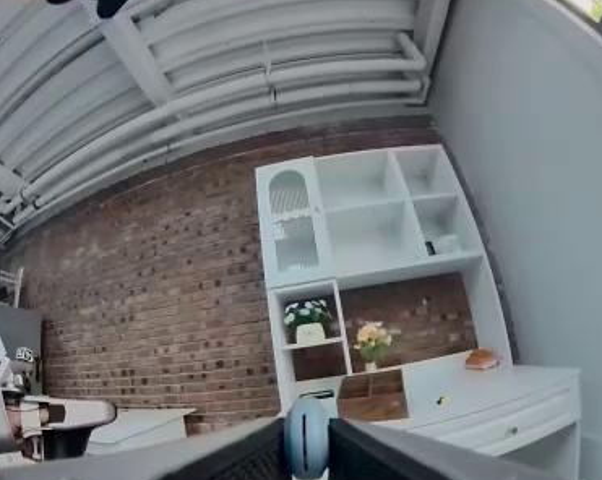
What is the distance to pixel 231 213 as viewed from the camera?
1596 mm

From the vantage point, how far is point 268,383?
1.13 m

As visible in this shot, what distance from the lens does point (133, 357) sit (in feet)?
4.13

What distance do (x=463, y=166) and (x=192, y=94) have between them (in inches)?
72.16

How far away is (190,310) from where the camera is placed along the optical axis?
1347mm

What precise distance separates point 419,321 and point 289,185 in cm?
97.9

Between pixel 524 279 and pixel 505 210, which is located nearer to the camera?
pixel 524 279

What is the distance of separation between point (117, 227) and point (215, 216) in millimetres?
869

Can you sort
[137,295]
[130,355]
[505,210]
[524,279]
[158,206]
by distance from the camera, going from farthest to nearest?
[158,206]
[137,295]
[130,355]
[505,210]
[524,279]

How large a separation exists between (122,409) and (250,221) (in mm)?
1479

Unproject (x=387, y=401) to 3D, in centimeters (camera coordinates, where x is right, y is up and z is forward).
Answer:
(22.6, -41.2, 52.0)

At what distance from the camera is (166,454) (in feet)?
0.17

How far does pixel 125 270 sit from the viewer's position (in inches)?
60.32

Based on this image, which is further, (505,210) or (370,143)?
(370,143)

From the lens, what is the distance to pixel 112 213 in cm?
177.9

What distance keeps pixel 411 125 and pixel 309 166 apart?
1097 millimetres

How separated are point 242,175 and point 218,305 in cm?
90.8

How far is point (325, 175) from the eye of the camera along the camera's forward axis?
1.36 m

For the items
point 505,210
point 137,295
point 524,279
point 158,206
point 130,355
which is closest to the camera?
point 524,279

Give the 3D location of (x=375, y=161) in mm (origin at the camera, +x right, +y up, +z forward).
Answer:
(401, 440, 1320)

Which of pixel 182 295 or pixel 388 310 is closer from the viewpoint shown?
pixel 388 310

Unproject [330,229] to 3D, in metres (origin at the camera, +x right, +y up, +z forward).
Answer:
(0.153, 0.057, 1.293)

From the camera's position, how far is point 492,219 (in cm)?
124.6
